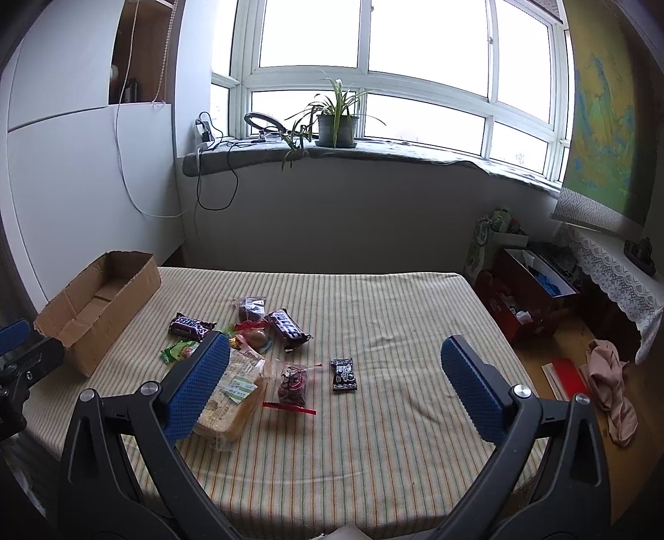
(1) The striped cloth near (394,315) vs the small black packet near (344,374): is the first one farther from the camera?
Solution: Yep.
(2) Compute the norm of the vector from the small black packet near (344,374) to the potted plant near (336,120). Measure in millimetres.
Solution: 704 millimetres.
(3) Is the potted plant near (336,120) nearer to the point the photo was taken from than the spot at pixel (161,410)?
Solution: Nope.
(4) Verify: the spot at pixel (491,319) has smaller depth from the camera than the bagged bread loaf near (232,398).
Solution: Nope.
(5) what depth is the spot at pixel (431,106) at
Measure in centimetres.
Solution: 128.3 centimetres.
